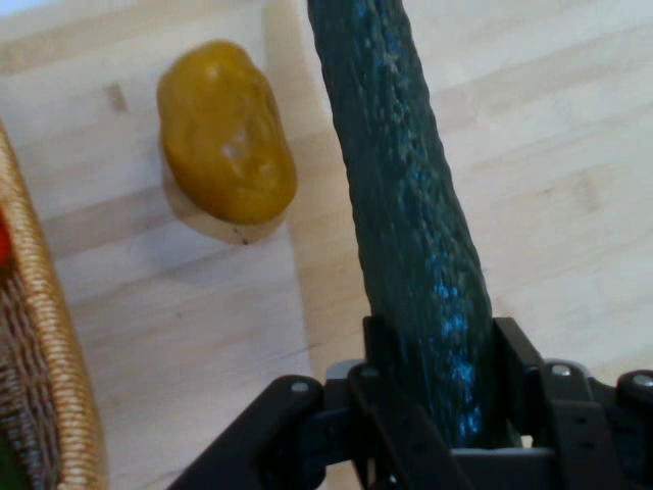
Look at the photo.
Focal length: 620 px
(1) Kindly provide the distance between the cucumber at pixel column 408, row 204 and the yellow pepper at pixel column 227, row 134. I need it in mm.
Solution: roughly 138 millimeters
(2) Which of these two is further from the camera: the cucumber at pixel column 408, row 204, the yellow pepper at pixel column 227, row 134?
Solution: the yellow pepper
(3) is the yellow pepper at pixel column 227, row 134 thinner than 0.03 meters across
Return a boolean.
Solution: false
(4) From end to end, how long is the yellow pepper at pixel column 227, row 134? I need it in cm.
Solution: roughly 8.9 centimeters
